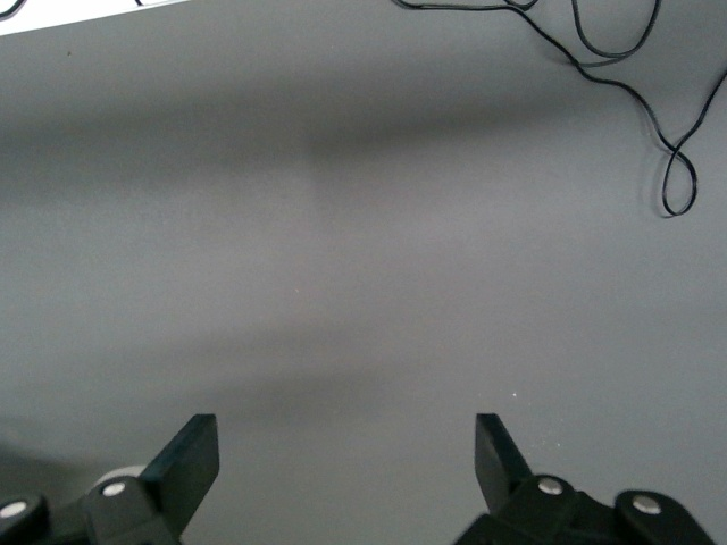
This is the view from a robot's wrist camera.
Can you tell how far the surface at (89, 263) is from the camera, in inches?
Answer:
20.7 inches
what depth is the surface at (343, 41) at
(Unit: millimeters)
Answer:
483 millimeters
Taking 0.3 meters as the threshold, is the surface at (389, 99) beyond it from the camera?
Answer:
yes
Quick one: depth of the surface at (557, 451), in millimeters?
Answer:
542 millimeters
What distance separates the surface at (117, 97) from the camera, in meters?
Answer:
0.497 meters
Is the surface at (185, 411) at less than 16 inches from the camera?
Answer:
no
